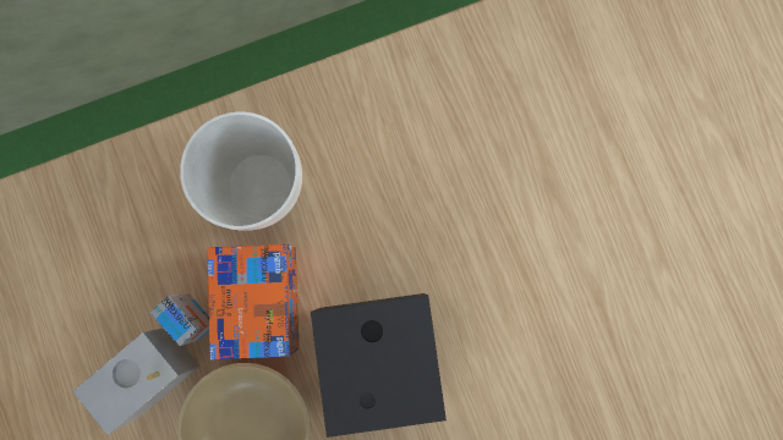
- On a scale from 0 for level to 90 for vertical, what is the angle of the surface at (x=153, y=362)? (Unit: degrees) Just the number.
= 0
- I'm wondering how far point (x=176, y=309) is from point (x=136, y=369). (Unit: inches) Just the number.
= 2
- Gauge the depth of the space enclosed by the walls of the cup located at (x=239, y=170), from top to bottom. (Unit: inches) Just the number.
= 3
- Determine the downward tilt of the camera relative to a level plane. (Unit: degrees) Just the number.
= 85
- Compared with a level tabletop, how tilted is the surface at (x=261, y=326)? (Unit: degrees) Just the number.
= 0
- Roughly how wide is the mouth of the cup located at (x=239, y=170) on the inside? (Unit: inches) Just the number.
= 3
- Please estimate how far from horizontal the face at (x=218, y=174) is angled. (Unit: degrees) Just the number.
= 71
